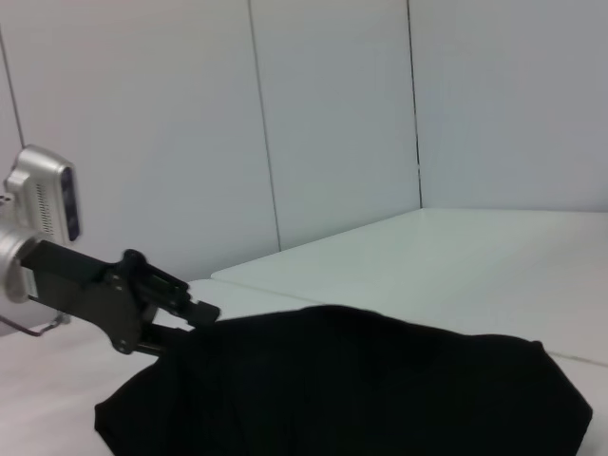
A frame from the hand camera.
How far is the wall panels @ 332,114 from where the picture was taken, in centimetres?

Around 112.3 centimetres.

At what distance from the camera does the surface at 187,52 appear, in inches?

I'd say 36.5 inches.

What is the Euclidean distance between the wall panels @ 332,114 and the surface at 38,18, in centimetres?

53.3 centimetres or so.

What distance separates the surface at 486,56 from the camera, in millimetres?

The depth is 1122 millimetres.

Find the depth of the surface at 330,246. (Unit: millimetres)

I'd say 1047 millimetres.

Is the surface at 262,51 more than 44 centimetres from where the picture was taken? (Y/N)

Y.

